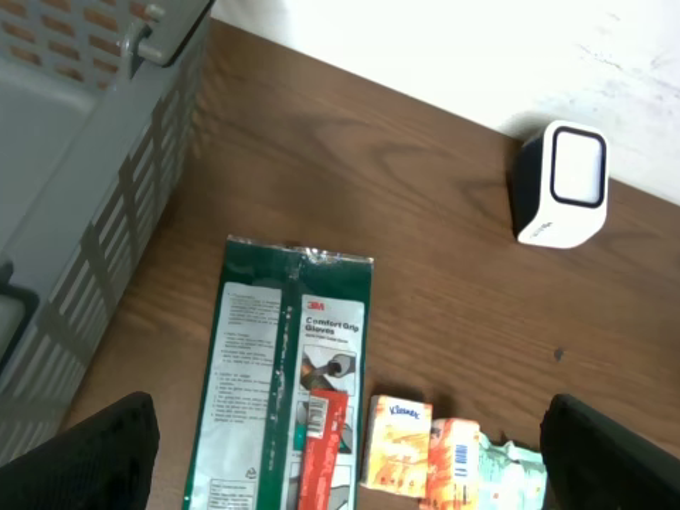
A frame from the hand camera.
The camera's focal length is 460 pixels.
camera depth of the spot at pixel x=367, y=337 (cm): 43.6
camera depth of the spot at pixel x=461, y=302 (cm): 48.1
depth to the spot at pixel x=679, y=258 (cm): 60.0
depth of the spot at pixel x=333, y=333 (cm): 41.8
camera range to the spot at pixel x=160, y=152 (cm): 27.4
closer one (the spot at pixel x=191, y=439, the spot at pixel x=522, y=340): spot at pixel x=191, y=439
